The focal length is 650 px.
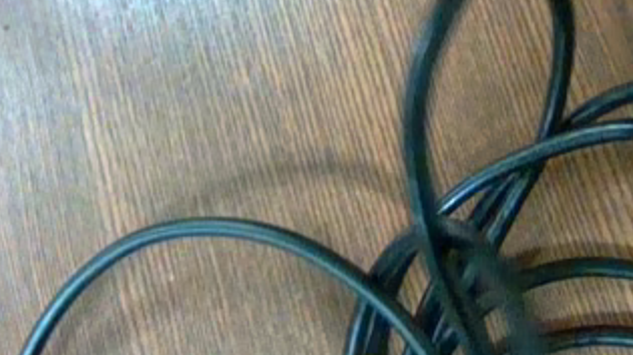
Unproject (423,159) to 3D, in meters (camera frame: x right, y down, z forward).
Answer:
(0.031, -0.005, 0.185)

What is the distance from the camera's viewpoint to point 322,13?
8.33 inches

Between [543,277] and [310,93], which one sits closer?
[543,277]

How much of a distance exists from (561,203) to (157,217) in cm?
12.7

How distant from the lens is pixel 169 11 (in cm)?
23.0

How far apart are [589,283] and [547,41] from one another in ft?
0.239

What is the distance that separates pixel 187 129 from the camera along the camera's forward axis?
222mm

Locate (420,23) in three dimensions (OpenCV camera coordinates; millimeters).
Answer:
(33, -48, 200)

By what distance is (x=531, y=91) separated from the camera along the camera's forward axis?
0.186 metres

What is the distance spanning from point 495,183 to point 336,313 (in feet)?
0.201

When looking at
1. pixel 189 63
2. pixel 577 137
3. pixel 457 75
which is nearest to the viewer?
pixel 577 137

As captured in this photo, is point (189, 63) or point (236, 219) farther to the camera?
point (189, 63)

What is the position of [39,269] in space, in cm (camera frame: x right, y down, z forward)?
(-8.9, 3.0, 23.2)

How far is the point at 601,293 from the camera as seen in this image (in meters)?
0.172

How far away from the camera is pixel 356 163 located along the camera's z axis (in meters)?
0.201

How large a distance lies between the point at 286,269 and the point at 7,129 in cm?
11.3

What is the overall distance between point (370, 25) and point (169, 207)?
87 mm

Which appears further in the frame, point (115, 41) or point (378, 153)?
point (115, 41)

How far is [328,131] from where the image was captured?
206 millimetres

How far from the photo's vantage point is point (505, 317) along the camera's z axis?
169 mm

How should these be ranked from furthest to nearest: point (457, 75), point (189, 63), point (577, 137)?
point (189, 63) → point (457, 75) → point (577, 137)

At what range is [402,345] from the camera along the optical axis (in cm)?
18.6

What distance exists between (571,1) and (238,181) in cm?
11.7
